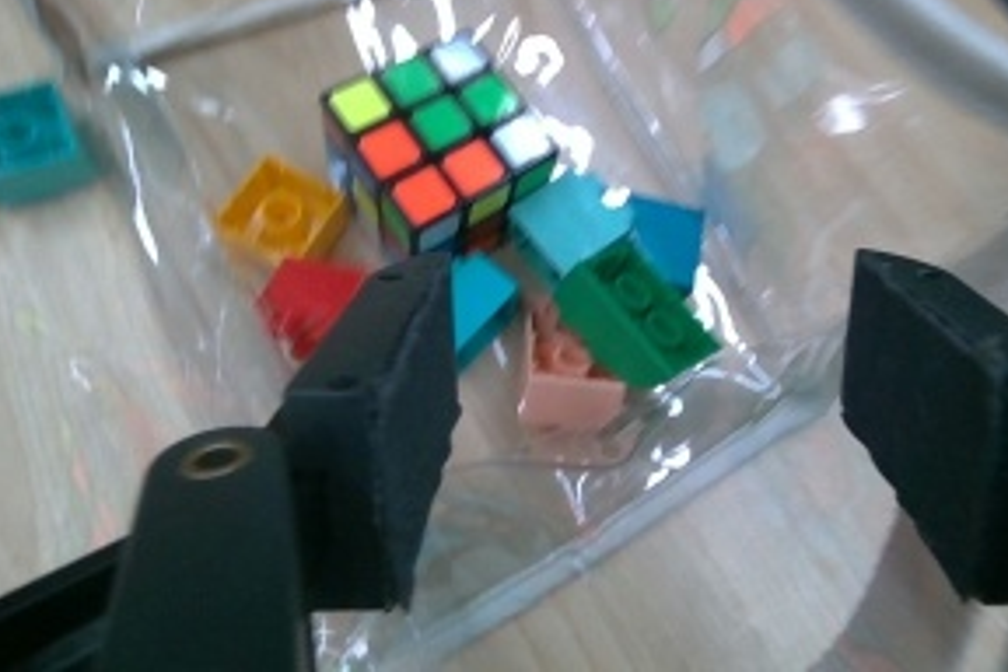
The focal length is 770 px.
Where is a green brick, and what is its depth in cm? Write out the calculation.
Location: (635, 313)
Endpoints: (583, 265), (677, 374)
Apparent size = sqrt((677 - 583)**2 + (374 - 265)**2) = 144 px
Physical size ~ 4.5 cm
Distance = focal length * physical size / apparent size = 770 * 4.5 / 144 = 24.1 cm
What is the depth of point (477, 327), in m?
0.24
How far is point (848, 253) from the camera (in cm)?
32.2
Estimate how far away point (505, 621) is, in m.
0.24
